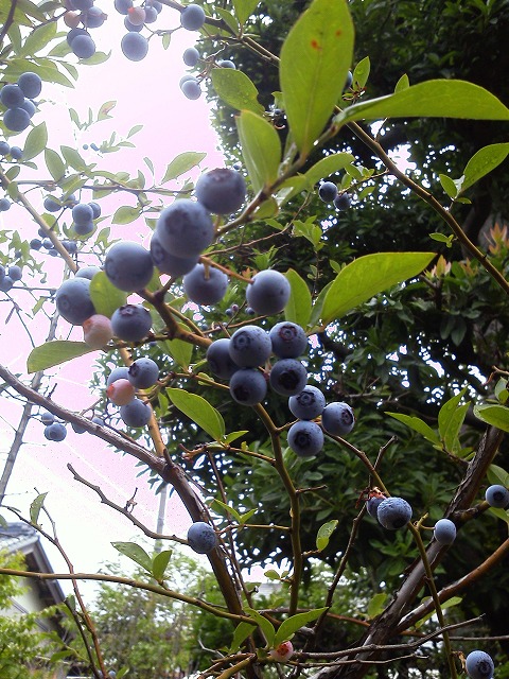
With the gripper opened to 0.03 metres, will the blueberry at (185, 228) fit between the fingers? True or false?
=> true
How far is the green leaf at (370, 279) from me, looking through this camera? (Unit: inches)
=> approx. 11.2 inches
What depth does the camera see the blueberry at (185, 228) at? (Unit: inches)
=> approx. 9.1 inches
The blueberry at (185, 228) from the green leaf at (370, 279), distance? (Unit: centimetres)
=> approx. 7.7 centimetres
